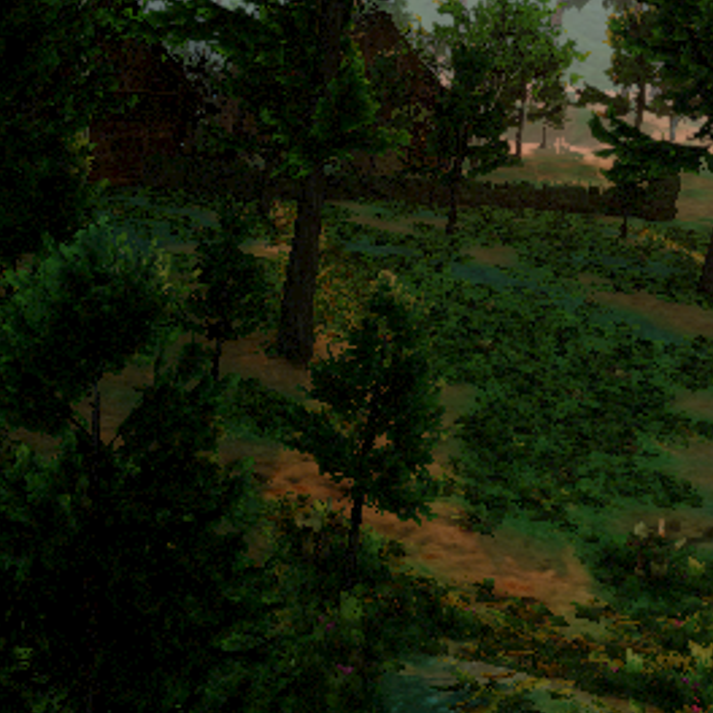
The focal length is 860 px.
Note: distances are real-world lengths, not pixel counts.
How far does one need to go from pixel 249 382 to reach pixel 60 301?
47.4 feet

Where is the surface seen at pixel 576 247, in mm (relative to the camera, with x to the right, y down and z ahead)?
(6840, -3872, 30567)

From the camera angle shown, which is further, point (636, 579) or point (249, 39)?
point (249, 39)

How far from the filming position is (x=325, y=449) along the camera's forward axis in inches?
409

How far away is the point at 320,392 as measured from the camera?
33.4 feet

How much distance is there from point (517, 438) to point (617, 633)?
657 cm

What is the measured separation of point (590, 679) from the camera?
9.27 m

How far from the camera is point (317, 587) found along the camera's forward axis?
10.5 m

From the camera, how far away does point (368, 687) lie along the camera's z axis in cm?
856

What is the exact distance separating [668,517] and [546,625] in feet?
16.1

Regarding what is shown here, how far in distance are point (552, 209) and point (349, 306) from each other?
19.4 metres

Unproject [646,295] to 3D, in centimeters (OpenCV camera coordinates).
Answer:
(758, -196, 2626)

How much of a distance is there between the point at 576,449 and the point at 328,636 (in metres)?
9.32

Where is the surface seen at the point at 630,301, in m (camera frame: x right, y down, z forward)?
(7.03, -1.78, 25.75)

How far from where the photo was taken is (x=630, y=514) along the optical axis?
15227 millimetres

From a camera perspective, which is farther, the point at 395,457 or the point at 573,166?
the point at 573,166

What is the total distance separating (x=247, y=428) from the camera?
1523 centimetres

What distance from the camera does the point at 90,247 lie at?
305 centimetres

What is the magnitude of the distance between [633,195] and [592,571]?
77.1ft

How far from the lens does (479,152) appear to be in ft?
94.7

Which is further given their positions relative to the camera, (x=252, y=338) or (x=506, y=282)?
(x=506, y=282)

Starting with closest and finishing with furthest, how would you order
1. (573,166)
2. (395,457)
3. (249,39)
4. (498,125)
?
(395,457)
(249,39)
(498,125)
(573,166)

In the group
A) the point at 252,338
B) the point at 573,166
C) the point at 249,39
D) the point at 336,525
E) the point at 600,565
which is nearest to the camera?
the point at 336,525
